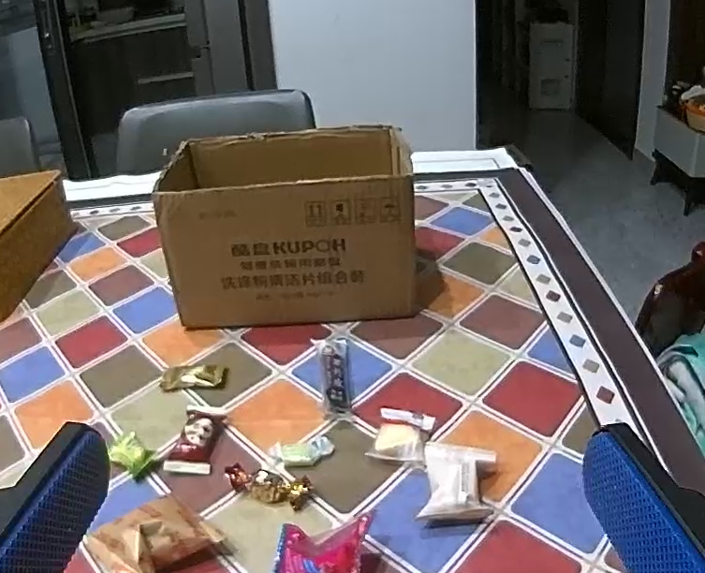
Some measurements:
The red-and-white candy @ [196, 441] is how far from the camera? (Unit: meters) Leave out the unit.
0.416
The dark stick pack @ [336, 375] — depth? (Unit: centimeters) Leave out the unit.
47.5
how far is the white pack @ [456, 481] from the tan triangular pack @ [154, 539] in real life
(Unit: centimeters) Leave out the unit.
19.7
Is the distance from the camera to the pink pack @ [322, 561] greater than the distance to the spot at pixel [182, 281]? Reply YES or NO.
NO
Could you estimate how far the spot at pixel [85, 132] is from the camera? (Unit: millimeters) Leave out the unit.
1850
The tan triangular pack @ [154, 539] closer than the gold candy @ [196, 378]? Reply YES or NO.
YES
